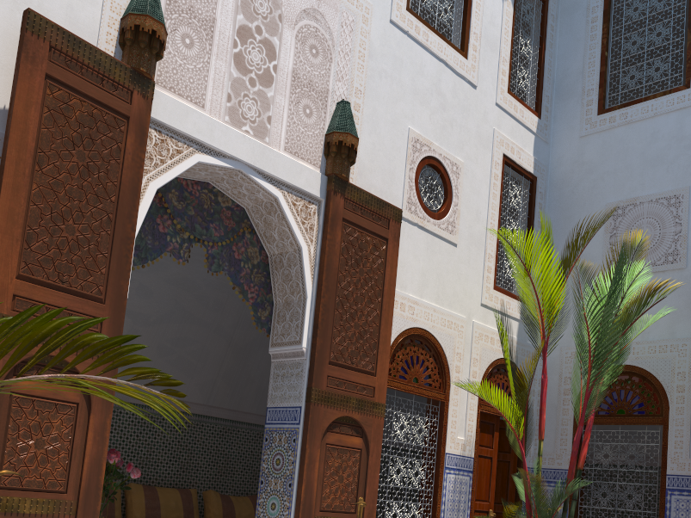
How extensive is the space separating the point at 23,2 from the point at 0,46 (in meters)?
0.22

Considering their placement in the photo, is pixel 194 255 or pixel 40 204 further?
pixel 194 255

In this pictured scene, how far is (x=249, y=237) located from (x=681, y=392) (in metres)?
2.87

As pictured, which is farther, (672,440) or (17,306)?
(672,440)

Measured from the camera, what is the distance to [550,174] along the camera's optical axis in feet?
19.5

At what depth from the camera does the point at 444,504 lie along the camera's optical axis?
4.50 metres

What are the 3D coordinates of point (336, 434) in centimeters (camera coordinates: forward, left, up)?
(384, 5, -91)

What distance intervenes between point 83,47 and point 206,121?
651 mm

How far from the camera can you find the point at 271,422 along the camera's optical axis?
3.89 m

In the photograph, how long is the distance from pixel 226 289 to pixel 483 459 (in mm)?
2689

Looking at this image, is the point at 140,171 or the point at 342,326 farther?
the point at 342,326

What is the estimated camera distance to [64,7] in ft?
10.5

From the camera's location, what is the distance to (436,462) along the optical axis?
4.56 meters

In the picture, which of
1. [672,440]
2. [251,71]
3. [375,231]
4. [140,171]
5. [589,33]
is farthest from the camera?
[589,33]

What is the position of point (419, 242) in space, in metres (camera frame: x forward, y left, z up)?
(4.68, -0.45, 0.09)

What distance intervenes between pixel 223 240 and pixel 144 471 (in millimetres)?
2552

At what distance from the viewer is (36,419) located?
270cm

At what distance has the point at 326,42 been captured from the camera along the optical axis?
169 inches

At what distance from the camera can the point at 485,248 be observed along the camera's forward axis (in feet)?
17.0

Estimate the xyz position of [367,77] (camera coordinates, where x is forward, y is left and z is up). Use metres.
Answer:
(4.52, -0.12, 1.00)

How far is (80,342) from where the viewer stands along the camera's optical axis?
213 centimetres

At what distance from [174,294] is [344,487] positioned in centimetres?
277

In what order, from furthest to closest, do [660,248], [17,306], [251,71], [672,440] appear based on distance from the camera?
[660,248]
[672,440]
[251,71]
[17,306]
